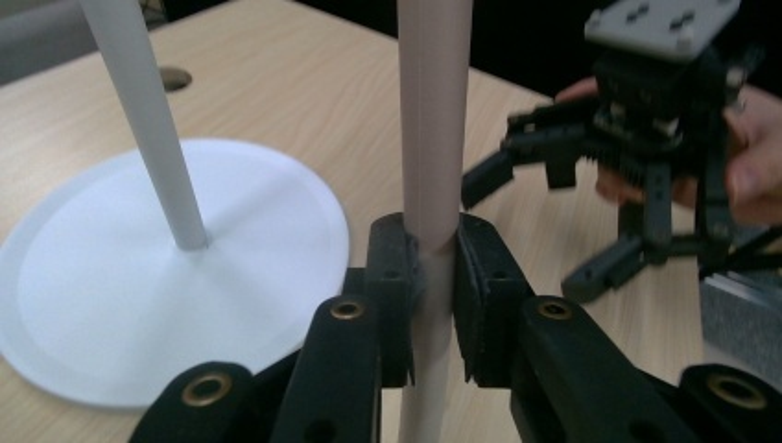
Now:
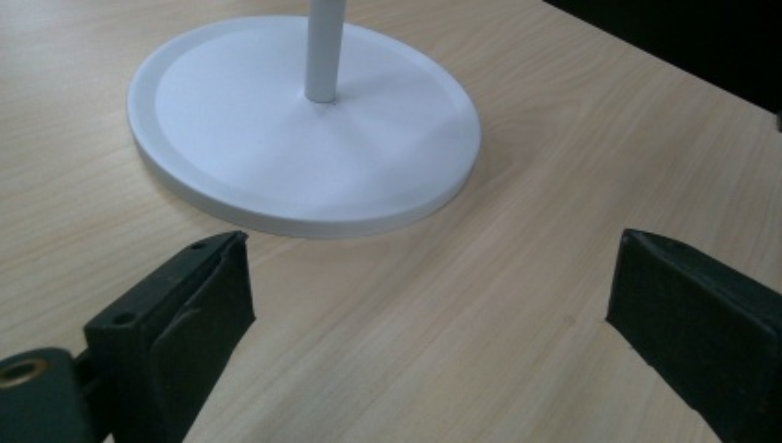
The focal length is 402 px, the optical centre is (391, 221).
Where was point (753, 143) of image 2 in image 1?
hidden
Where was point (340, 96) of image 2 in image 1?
[211, 235]
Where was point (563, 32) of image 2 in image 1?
hidden
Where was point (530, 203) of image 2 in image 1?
hidden
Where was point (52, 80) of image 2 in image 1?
out of view
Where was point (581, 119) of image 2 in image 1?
hidden
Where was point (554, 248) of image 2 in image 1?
hidden
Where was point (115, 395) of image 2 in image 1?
on the gripper
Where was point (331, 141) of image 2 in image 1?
[210, 291]
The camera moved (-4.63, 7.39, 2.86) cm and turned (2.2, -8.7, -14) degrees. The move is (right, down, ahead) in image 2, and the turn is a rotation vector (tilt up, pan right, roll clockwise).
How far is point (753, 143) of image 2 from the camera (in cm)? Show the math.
In image 1: hidden, so can't triangulate
Estimated depth ≈ 35.0 cm
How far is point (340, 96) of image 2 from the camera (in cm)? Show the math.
In image 1: (211, 235)
Lens distortion: small
Without the rotation = (211, 235) rotated by (-2.2, 8.7, 14) degrees = (280, 215)
Shift in y = 215 - 96 = 119 px
Pixels from centre = 215 - 221 = -6 px
Depth = (focal length * move down - pixels from centre * move ahead) / shift = (402 * 7.39 - (-6) * 2.86) / 119 = (2970.78 - (-17.16)) / 119 = 2987.94 / 119 = 25.1 cm
